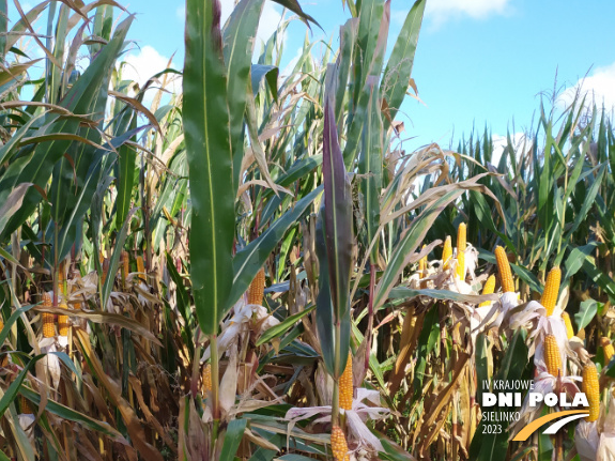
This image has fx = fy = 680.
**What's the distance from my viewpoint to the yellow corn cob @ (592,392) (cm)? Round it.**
160 centimeters

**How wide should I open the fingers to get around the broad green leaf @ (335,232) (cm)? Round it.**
7 centimeters

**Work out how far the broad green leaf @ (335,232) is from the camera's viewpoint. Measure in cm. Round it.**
133 centimeters

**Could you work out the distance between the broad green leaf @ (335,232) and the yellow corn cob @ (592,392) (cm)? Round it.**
79 centimeters

